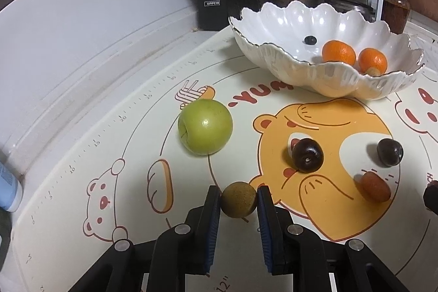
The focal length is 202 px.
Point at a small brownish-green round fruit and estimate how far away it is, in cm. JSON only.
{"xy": [238, 200], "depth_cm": 10.9}
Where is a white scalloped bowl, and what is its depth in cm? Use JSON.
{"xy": [273, 25], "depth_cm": 31.3}
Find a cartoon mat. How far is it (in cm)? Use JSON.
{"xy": [76, 173], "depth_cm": 18.4}
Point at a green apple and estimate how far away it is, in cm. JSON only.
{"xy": [205, 127], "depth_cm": 15.8}
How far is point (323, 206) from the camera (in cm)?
14.1
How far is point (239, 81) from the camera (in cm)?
26.2
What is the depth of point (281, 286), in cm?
10.7
